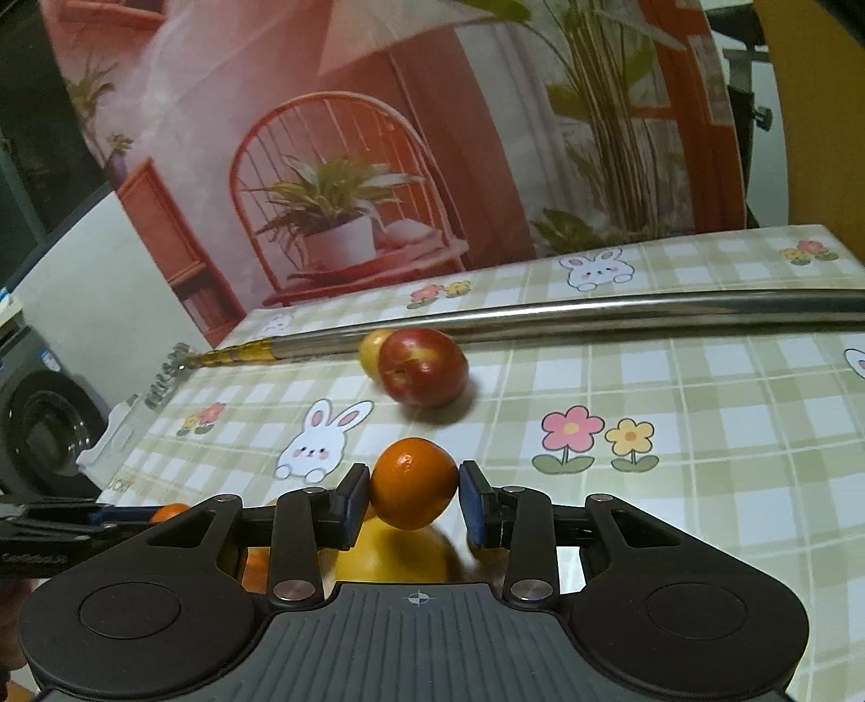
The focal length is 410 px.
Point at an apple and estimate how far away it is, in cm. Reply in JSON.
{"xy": [421, 364], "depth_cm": 29.4}
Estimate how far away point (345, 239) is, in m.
0.735
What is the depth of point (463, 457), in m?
0.276
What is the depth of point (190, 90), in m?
0.553
